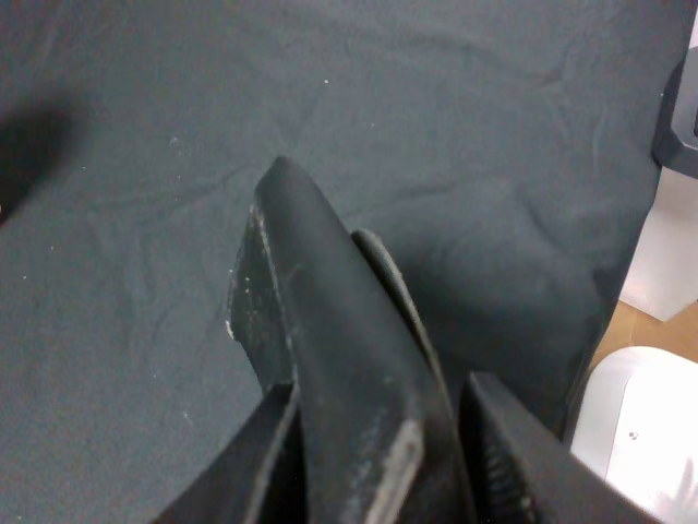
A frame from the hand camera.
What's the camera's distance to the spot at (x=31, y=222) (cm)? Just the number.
39.9
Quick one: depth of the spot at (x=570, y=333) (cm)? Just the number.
39.8
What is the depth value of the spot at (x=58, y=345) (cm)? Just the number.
36.9
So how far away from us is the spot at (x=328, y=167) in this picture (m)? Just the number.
0.434
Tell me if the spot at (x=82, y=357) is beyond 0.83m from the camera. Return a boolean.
False
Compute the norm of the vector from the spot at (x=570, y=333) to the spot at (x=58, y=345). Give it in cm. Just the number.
29.4
